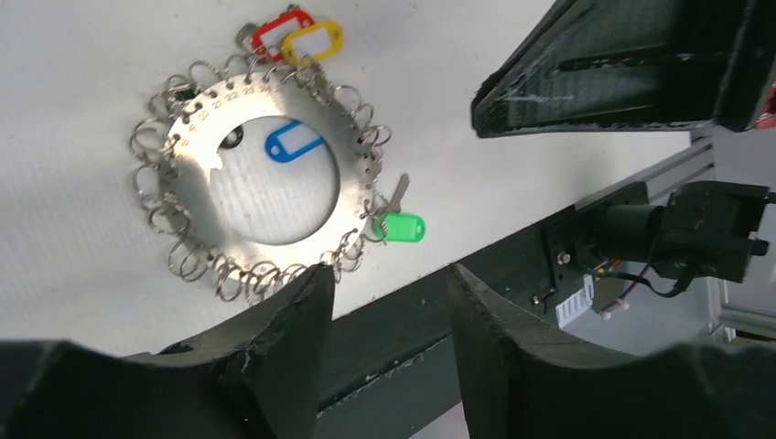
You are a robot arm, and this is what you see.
[request] Is the straight-line distance from the robot's fingertips to the green tag at most 12 in?
a. No
b. Yes
[reply] b.
[request] Does the blue-tagged key fall outside a 4 in radius around the gripper's fingertips?
a. Yes
b. No
[reply] a.
